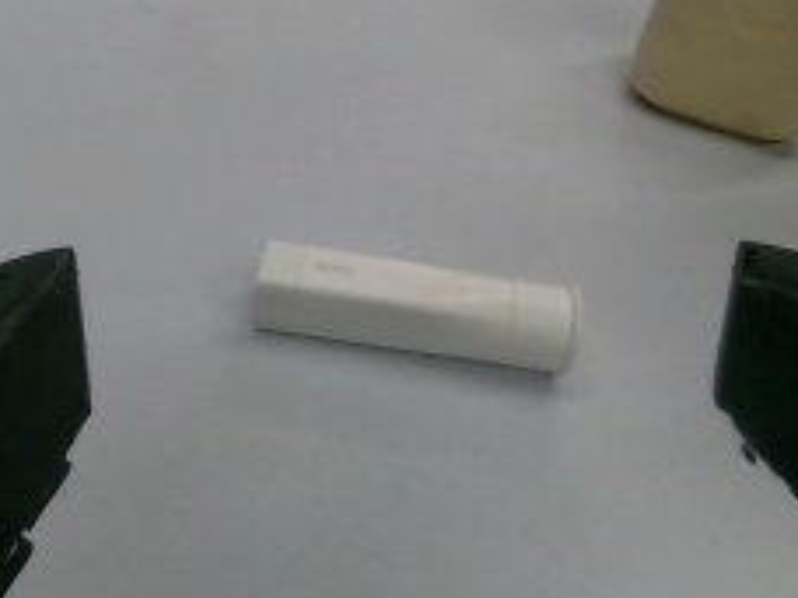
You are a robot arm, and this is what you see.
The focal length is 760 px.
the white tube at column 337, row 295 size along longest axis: 86 mm.
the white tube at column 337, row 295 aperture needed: 22 mm.
